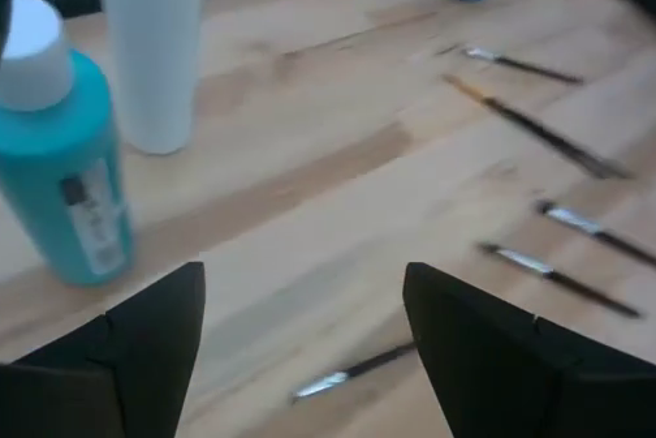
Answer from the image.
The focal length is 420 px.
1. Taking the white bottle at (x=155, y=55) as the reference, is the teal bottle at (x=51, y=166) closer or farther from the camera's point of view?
closer
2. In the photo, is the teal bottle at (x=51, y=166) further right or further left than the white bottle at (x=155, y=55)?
left
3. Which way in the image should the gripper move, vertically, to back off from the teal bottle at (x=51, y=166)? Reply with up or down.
down
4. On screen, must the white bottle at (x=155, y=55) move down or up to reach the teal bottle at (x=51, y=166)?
down
